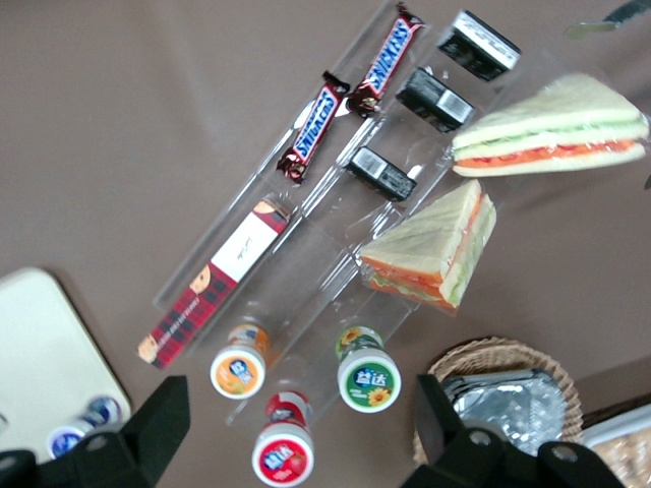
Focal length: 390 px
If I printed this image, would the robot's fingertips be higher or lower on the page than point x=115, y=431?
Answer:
Higher.
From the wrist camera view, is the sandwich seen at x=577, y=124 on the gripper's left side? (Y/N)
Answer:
N.
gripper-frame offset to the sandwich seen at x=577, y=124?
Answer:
213 mm to the right, then 130 mm up, then 185 mm forward.
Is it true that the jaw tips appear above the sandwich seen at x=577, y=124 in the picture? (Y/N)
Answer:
N.
